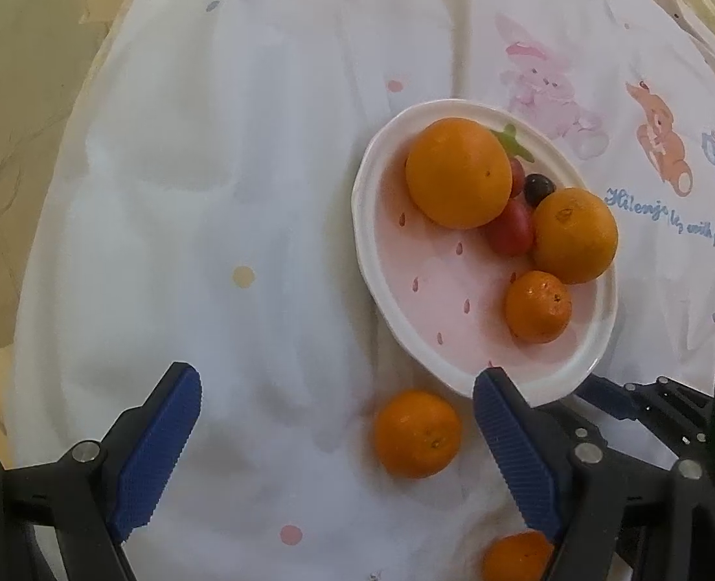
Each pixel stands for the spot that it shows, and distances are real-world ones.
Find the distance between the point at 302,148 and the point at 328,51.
83 mm
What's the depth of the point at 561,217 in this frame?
219 mm
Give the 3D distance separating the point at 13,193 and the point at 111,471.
919 mm
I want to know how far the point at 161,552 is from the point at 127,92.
251 mm
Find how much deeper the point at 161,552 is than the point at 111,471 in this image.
70 mm
